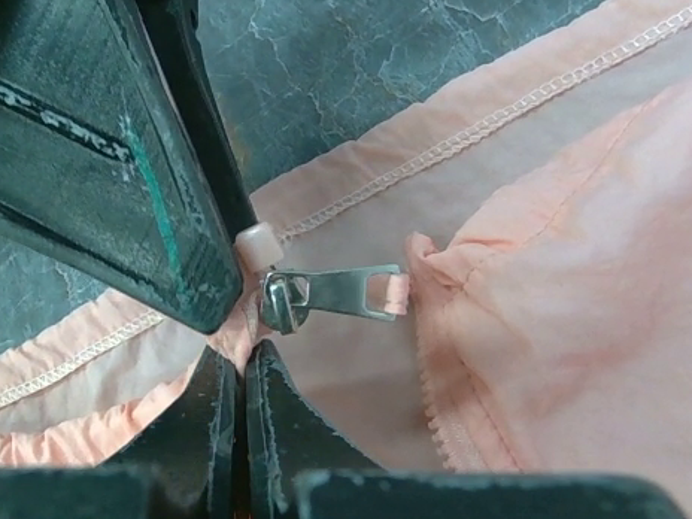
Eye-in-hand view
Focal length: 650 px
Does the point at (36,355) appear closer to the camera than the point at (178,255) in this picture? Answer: No
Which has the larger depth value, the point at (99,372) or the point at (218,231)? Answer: The point at (99,372)
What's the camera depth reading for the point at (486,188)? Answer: 20.0 cm
